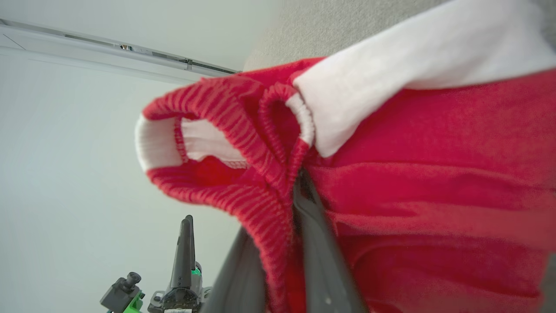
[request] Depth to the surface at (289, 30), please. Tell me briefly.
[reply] In this image, the depth of the surface at (289, 30) is roughly 12.5 in.
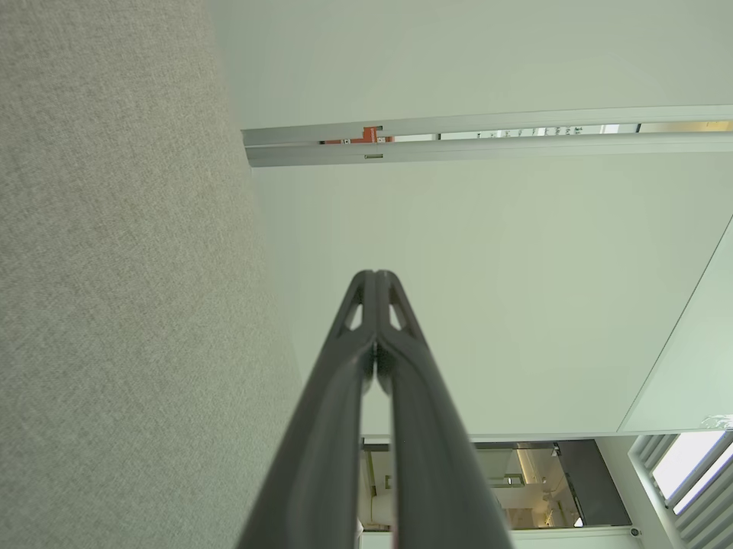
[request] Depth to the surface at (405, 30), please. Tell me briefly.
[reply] In this image, the depth of the surface at (405, 30) is roughly 23.0 in.
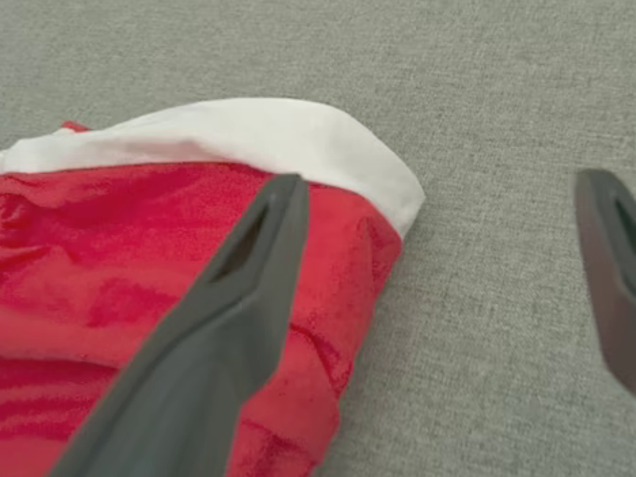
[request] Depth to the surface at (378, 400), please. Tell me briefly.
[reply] In this image, the depth of the surface at (378, 400) is roughly 7.9 in.
